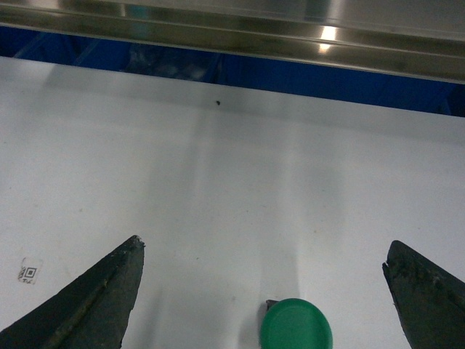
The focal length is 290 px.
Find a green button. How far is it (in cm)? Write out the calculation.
Position in the image: (297, 325)
Opposite edges: (261, 323), (328, 323)
Size in the image = 328 - 261 = 67 px
Physical size: about 3.6 cm
Distance from the camera = focal length * physical size / size in the image = 290 * 3.6 / 67 = 15.6 cm
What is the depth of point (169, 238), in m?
0.251
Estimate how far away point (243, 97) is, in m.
0.328
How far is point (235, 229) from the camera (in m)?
0.255
